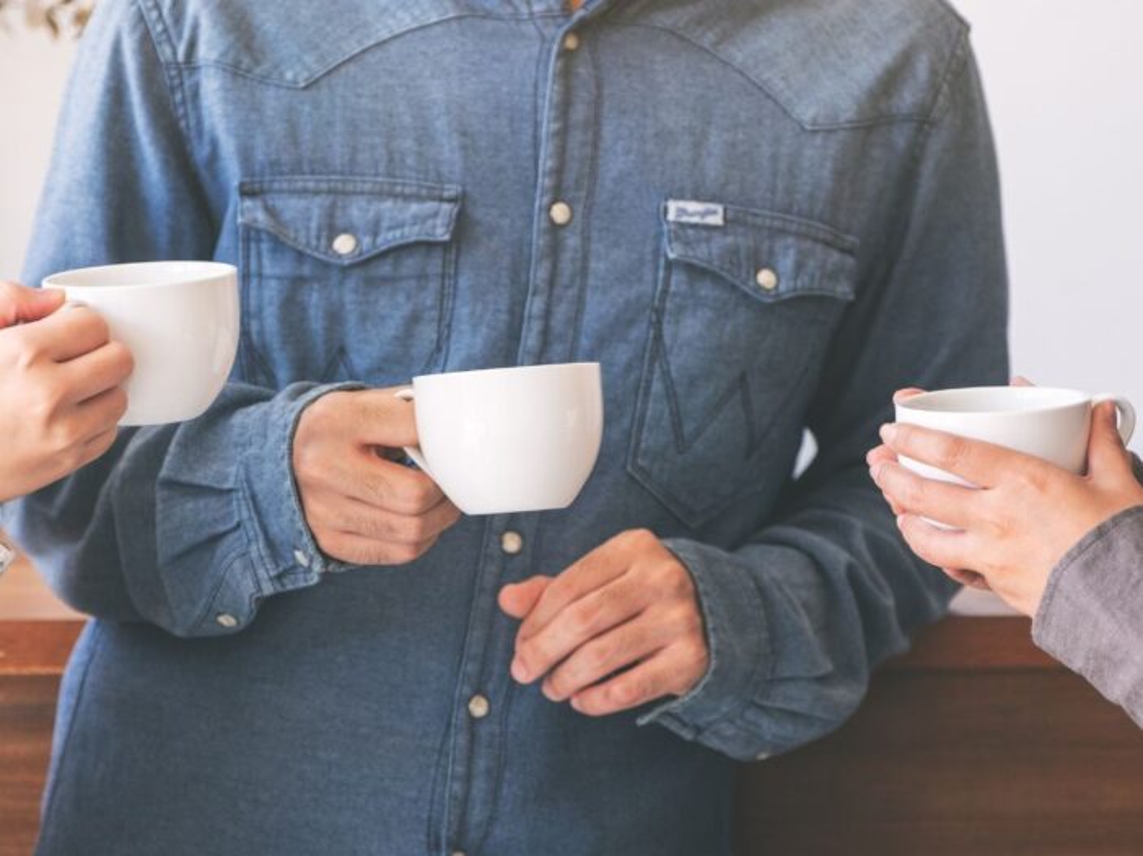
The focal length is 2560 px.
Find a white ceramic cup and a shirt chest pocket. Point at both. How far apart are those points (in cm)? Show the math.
White ceramic cup: pixel (508, 435), depth ≈ 120.1 cm
Shirt chest pocket: pixel (736, 357), depth ≈ 148.6 cm
Offset across the image ≈ 13.3 cm
Depth offset = 148.6 − 120.1 = 28.5 cm
Total distance = √(offset across the image² + depth offset²) = √(13.3² + 28.5²) = 31.5 cm
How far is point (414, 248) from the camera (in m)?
1.45
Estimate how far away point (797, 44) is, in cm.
151.1
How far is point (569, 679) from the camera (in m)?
1.39
